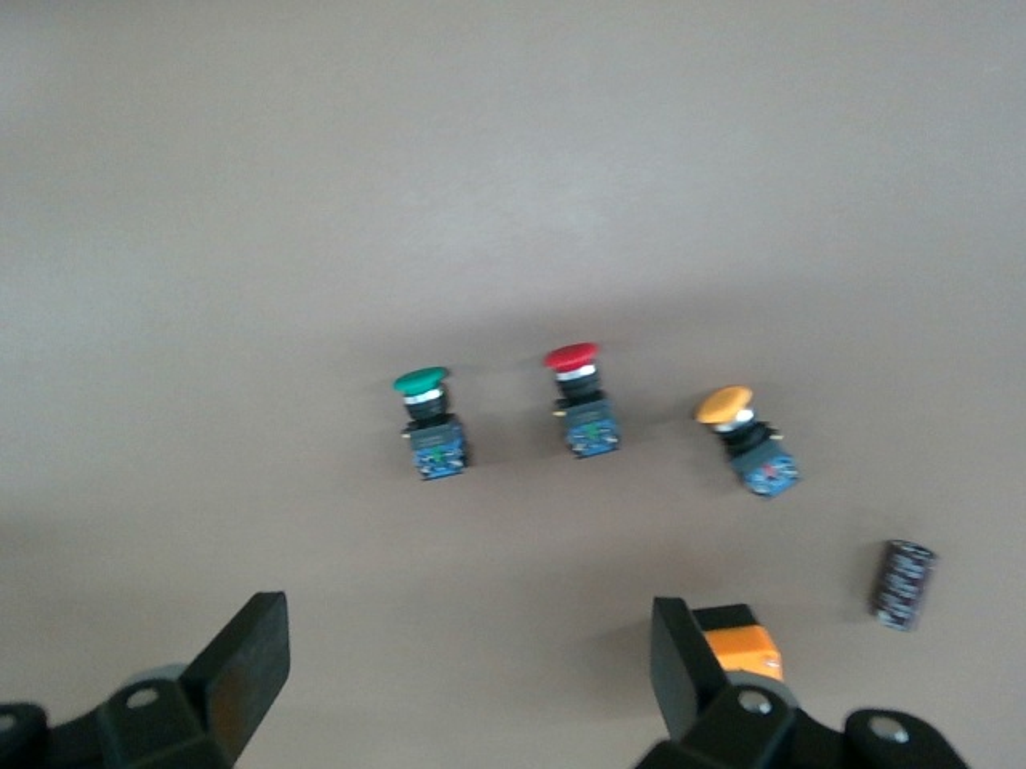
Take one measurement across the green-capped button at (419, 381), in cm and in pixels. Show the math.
Real size ~ 3.9 cm
Endpoints: (396, 389), (448, 372)
Size in the image = sqrt((448 - 396)**2 + (389 - 372)**2) = 55 px
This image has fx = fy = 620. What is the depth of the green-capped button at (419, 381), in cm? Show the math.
Depth = focal length * real size / size in the image = 620 * 3.9 / 55 = 44.0 cm
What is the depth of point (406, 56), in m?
0.426
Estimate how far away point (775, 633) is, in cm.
49.9
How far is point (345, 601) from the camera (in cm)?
51.6
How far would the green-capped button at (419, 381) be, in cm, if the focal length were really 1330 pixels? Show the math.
Depth = focal length * real size / size in the image = 1330 * 3.9 / 55 = 94.3 cm
